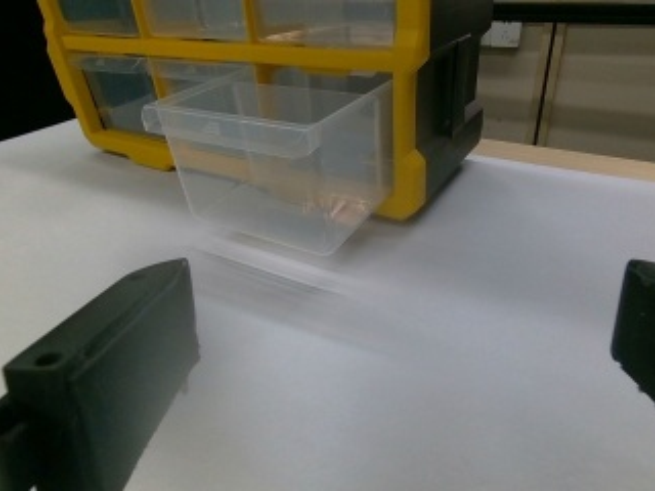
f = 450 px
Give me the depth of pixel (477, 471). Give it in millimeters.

168 millimeters

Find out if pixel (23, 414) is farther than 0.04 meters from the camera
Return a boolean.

True

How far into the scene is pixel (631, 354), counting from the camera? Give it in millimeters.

85 millimeters

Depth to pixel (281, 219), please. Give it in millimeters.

267 millimeters

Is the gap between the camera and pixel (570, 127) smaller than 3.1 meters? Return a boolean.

True

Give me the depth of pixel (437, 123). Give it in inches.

12.8 inches

